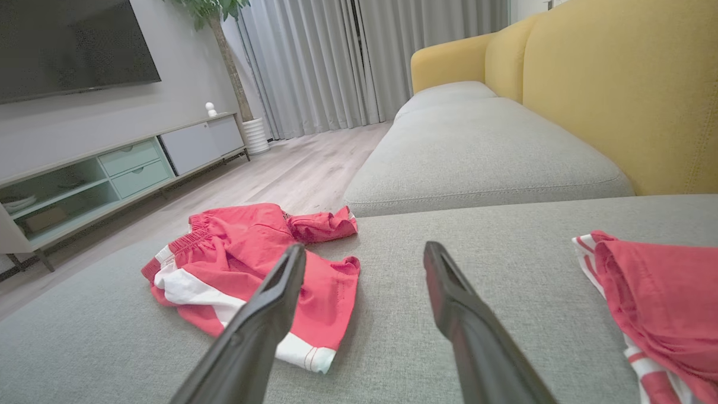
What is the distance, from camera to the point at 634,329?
0.522ft

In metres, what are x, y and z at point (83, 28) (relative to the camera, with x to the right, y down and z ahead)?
(-1.821, -1.155, 1.940)

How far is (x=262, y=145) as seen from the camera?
3.384m

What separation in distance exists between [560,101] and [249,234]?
97.3 centimetres

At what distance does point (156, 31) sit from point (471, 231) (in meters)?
3.293

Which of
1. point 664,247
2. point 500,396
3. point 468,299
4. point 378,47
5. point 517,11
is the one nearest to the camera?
point 500,396

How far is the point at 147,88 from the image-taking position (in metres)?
2.455

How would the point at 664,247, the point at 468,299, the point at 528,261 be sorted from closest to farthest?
the point at 468,299, the point at 664,247, the point at 528,261

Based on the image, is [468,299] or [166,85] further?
[166,85]

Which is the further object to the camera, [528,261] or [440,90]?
[440,90]

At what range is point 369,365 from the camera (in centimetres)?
19.1

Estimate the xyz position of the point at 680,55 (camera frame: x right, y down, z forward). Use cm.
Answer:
(47.0, -21.6, 41.3)

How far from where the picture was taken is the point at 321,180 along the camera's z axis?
6.429 feet

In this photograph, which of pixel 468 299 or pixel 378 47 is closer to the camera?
pixel 468 299

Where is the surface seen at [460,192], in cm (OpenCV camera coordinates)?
(18.8, -1.7, 54.5)

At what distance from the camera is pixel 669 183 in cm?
45.1

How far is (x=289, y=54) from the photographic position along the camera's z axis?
11.917 ft

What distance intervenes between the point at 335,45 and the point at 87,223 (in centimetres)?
294.2

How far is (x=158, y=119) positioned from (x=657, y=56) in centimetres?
302.2

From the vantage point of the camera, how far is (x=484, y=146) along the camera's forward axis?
65.5 cm

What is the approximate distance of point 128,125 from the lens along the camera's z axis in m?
2.266

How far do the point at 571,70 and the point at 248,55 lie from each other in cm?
377.8

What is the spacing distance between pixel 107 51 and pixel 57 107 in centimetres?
53.4
